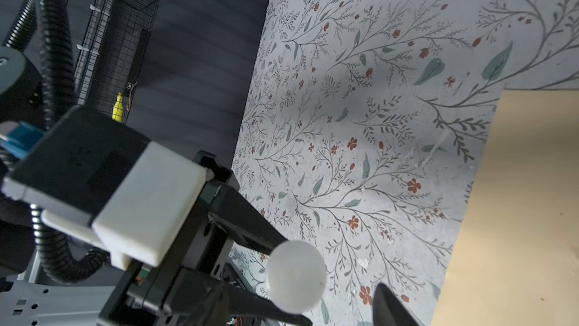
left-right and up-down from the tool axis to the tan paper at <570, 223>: 17.4 centimeters to the right, 2.4 centimeters down
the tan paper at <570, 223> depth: 16.2 centimeters
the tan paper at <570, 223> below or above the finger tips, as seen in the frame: above
